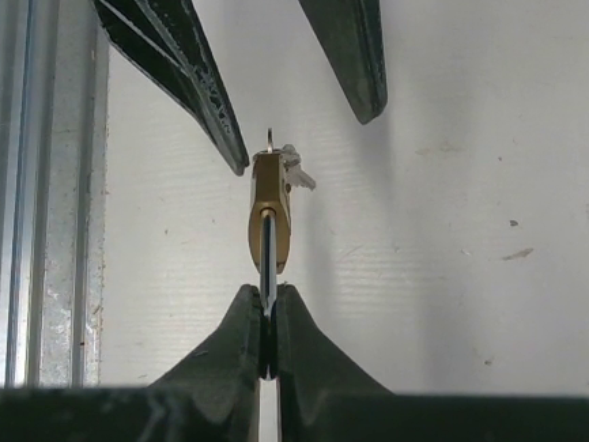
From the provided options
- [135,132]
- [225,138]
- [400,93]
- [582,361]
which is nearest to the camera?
[225,138]

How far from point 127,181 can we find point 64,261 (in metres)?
0.063

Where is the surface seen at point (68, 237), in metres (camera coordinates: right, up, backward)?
(-0.140, -0.010, -0.321)

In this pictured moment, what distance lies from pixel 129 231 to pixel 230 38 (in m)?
0.133

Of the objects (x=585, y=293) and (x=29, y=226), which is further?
(x=29, y=226)

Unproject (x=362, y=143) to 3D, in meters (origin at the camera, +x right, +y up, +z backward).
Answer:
(0.038, 0.043, -0.299)

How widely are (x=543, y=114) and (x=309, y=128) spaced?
0.125m

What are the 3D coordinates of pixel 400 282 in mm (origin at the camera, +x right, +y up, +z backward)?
(56, -32, -281)

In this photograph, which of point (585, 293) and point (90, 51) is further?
point (90, 51)

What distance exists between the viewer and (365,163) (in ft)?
0.974

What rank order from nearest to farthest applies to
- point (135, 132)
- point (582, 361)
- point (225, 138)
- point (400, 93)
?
point (225, 138) < point (582, 361) < point (400, 93) < point (135, 132)

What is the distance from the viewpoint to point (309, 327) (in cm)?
10.9

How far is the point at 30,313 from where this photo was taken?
0.316 m

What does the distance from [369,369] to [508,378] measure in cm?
6.8

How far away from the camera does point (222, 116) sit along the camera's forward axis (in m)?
0.170

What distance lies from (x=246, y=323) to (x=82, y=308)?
0.235m

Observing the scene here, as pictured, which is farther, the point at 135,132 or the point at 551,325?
the point at 135,132

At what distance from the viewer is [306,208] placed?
0.297 m

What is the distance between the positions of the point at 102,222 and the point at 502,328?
234 mm

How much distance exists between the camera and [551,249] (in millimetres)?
272

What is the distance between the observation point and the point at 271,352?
11.0cm

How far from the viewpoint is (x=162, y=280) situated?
0.303 metres

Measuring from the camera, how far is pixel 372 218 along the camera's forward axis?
290 millimetres
